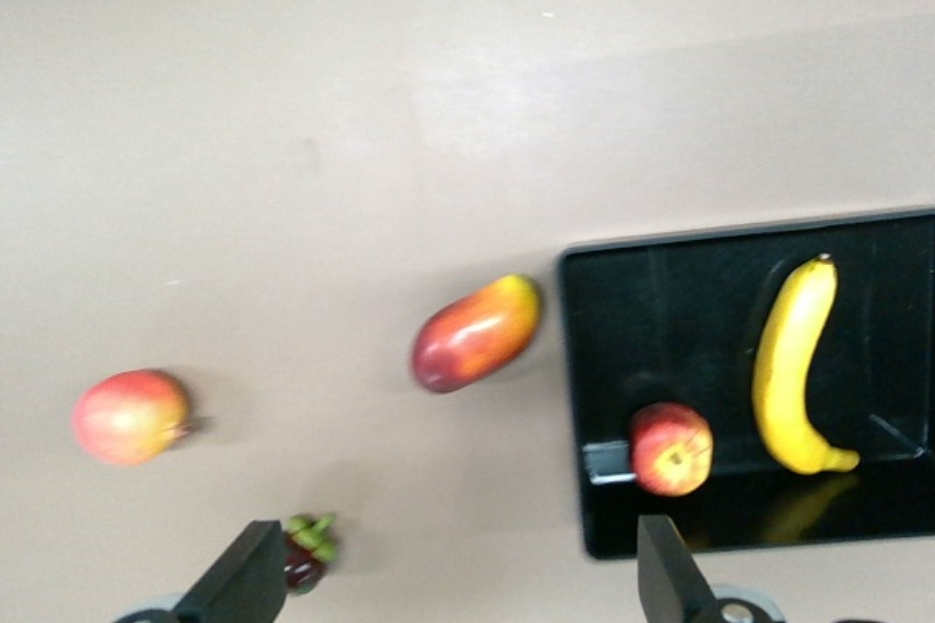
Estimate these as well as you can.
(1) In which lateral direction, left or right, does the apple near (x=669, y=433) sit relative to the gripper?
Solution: Right
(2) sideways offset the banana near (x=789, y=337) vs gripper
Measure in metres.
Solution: Right by 0.236 metres
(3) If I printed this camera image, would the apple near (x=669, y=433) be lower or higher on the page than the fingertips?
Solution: Higher
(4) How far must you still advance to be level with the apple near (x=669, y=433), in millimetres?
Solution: 307 millimetres
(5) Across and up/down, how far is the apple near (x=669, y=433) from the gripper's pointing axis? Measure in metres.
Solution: Right by 0.142 metres, then down by 0.067 metres
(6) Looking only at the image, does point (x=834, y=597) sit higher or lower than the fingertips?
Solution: Lower
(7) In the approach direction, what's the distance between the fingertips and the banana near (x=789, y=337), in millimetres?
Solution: 313 millimetres
